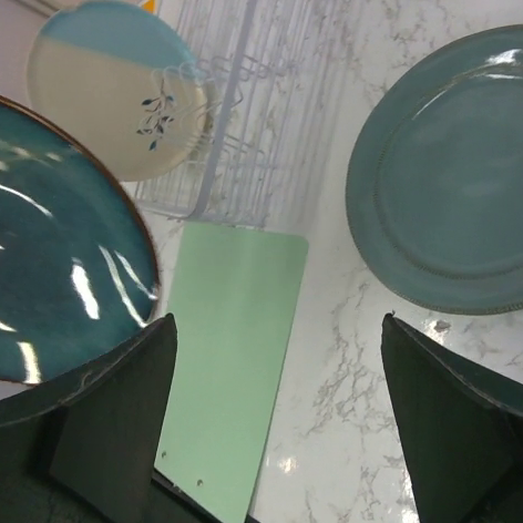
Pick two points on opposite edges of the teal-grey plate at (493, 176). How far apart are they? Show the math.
True size ≈ 21.5 cm
Opposite edges: (493, 30), (493, 313)
Apparent size = 313 - 30 = 283 px
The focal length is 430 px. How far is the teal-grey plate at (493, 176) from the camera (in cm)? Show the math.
Distance from the camera = focal length · true size / apparent size = 430 · 21.5 / 283 = 32.7 cm
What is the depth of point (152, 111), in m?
0.54
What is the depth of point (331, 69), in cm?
45.7
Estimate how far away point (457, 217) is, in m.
0.35
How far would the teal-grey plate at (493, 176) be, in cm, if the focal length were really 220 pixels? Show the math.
Distance from the camera = focal length · true size / apparent size = 220 · 21.5 / 283 = 16.7 cm
